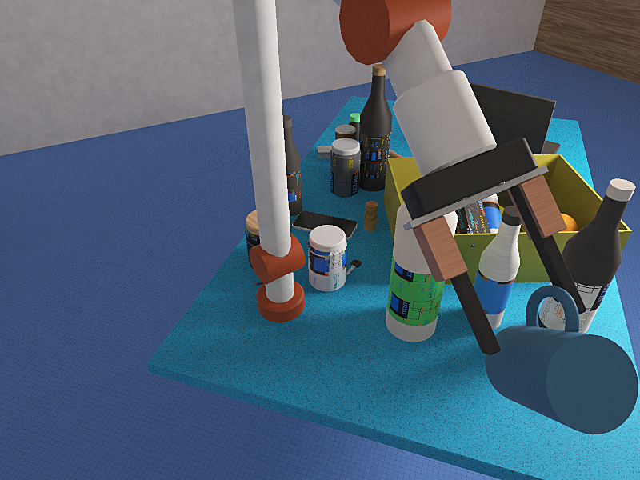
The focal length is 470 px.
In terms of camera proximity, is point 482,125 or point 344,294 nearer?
point 482,125

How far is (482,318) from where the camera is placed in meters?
0.38

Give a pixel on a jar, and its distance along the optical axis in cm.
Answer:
(327,258), 84.2 cm

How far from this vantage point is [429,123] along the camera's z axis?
37.6 cm

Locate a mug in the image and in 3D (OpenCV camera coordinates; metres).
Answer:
[564,370], at (0.176, 0.094, 0.337)

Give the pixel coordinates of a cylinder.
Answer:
[370,215]

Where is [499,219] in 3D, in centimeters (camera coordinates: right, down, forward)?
(36.7, -4.2, 95.6)

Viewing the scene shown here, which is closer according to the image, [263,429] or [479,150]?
[479,150]

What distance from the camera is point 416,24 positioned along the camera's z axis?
384 millimetres

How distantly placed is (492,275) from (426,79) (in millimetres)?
457

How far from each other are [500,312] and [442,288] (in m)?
0.13

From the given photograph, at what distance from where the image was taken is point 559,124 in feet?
4.90

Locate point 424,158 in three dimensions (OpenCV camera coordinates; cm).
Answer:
(8.6, -6.8, 38.8)

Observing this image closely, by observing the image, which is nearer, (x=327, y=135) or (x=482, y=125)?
(x=482, y=125)

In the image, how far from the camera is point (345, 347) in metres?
0.79

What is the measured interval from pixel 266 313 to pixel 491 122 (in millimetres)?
785

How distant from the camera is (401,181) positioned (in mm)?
1110

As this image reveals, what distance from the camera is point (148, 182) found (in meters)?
2.69

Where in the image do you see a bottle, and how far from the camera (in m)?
(499,268), 0.735 m

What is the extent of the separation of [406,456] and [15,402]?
128.7 centimetres

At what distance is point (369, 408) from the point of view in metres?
0.70
